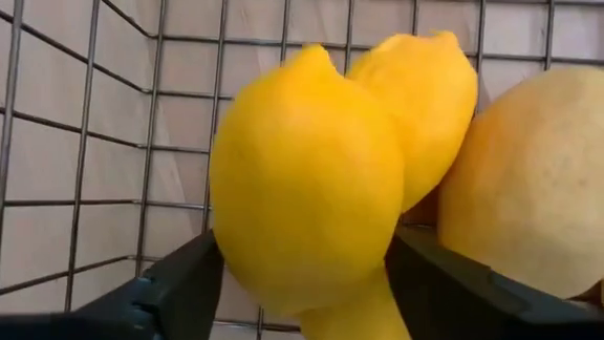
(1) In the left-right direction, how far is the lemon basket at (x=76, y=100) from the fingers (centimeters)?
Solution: left by 10.3
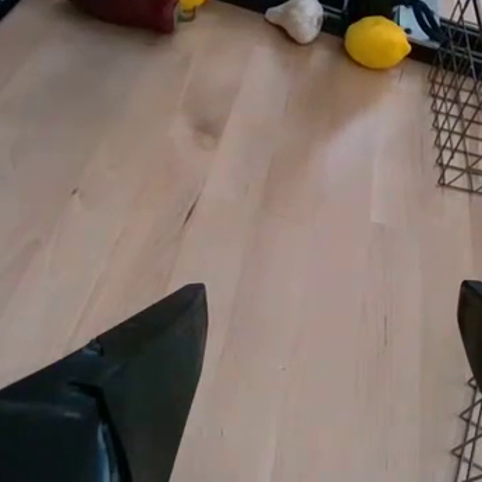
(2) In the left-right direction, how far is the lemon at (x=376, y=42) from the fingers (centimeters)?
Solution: right by 8.6
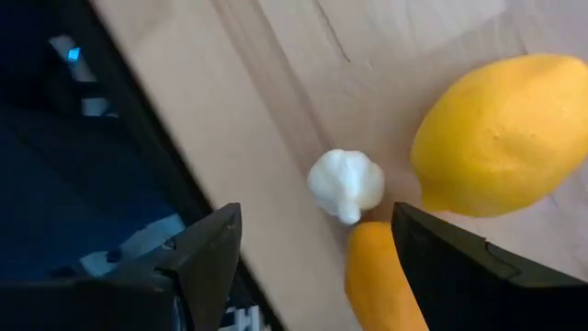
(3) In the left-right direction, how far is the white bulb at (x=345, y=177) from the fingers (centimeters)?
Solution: right by 1.3
